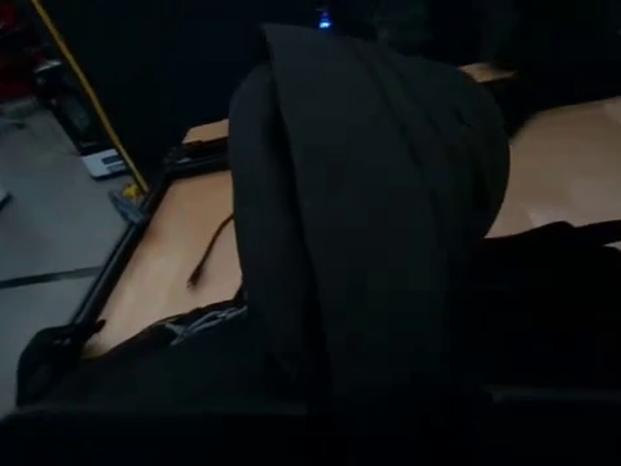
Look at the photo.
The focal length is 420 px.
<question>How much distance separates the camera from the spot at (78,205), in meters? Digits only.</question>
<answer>2.701</answer>
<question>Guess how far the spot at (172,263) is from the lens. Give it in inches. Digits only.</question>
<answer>20.5</answer>
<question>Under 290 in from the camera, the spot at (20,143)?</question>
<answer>Yes</answer>
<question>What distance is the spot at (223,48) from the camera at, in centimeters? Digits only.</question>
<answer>121.2</answer>
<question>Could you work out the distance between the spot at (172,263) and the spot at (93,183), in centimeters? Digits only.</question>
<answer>274.8</answer>
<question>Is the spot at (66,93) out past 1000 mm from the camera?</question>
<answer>Yes</answer>
